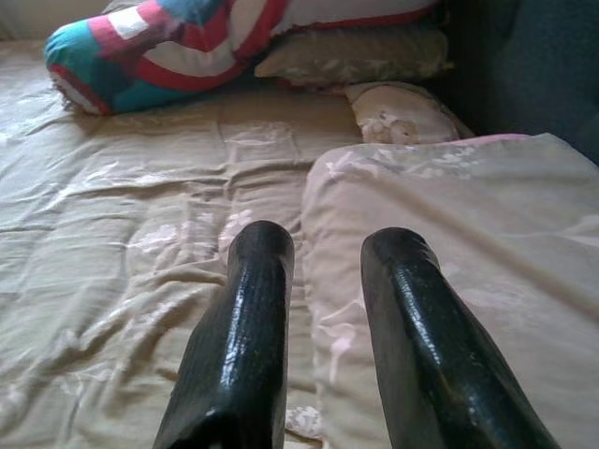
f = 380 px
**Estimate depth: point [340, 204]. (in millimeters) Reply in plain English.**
Measured from the camera, point [340, 204] is 465 mm away.

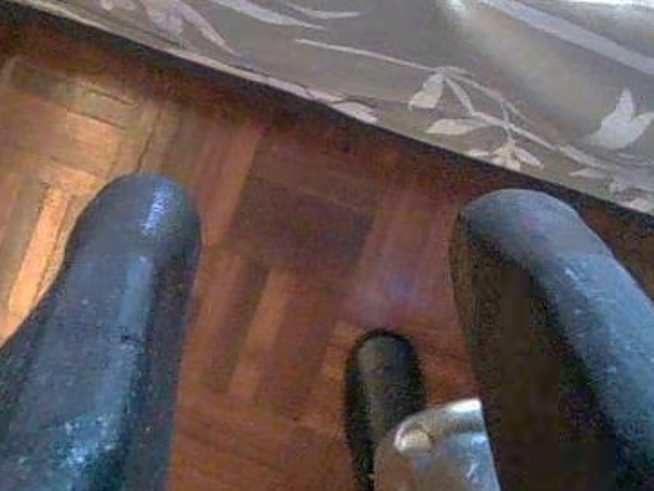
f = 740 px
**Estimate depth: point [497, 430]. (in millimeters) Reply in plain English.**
Measured from the camera, point [497, 430] is 95 mm away.

